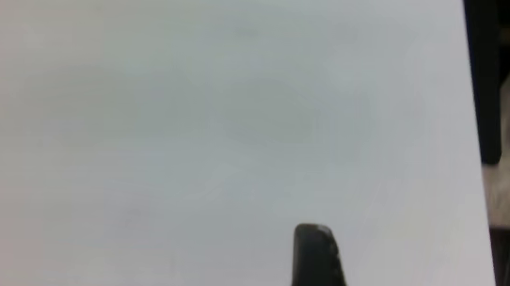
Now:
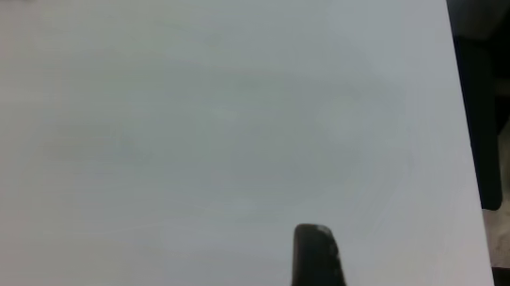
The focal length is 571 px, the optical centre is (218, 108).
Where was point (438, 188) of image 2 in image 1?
[443, 147]
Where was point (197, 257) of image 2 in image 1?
[193, 215]
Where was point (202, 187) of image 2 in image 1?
[199, 144]
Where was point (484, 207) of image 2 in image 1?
[483, 162]
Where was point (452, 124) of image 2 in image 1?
[460, 80]
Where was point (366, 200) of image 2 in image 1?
[368, 159]
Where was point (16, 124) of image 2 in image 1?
[4, 74]
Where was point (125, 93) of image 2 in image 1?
[119, 43]
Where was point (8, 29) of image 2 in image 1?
out of view
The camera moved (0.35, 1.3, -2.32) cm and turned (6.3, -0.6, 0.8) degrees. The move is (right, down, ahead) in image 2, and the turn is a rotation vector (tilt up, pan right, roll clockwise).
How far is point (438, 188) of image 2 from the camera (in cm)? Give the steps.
In image 1: (443, 147)
Lens distortion: small
Corrected for the turn = (443, 147) rotated by (-6.3, 0.6, -0.8) degrees = (454, 208)
Parallax in y = 208 - 188 = 20 px
Pixels from centre = 208 - 108 = 100 px
Depth = (focal length × move down - pixels from centre × move ahead) / parallax = (571 × 1.3 - 100 × (-2.32)) / 20 = (742.3 - (-232)) / 20 = 974.3 / 20 = 48.7 cm
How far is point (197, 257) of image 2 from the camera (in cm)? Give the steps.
In image 1: (193, 215)
Lens distortion: small
Corrected for the turn = (193, 215) rotated by (-6.3, 0.6, -0.8) degrees = (200, 282)
Parallax in y = 282 - 257 = 25 px
Pixels from centre = 282 - 108 = 174 px
Depth = (focal length × move down - pixels from centre × move ahead) / parallax = (571 × 1.3 - 174 × (-2.32)) / 25 = (742.3 - (-403.68)) / 25 = 1145.98 / 25 = 45.8 cm
